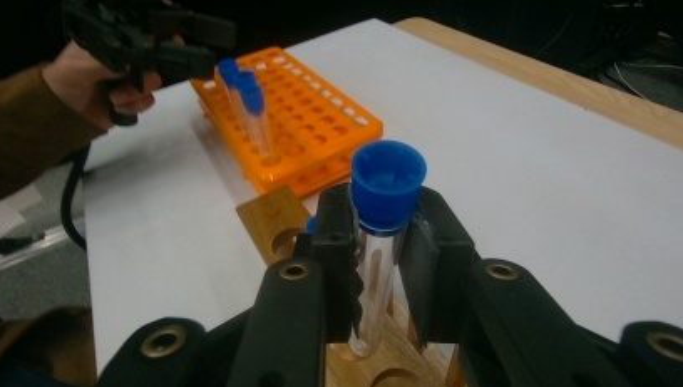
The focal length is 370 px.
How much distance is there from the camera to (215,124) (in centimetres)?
39.2

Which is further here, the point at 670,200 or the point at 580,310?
the point at 670,200

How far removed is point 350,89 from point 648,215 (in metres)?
0.34

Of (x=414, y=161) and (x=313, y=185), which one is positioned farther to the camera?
(x=313, y=185)

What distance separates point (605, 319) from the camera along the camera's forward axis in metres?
0.23

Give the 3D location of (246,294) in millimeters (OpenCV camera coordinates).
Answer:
(-70, 75, 270)

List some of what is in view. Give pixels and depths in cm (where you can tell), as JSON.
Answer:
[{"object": "wooden rack", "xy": [275, 216], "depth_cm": 20.7}, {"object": "clear tube", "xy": [375, 278]}, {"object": "blue cap", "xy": [389, 185], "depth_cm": 7.3}]

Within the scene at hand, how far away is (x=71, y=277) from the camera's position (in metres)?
1.13

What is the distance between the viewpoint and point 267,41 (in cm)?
110.0

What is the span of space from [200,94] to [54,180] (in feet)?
4.99

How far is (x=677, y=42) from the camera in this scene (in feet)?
5.16

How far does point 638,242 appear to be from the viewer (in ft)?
0.88

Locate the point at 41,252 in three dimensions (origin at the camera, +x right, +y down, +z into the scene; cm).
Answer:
(-101.8, 19.9, 122.2)

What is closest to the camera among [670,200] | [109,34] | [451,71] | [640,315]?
[640,315]

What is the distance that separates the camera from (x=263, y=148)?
29.0 cm

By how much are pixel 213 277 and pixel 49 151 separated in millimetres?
210

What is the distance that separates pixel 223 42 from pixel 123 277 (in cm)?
24.3

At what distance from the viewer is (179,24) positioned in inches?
13.55
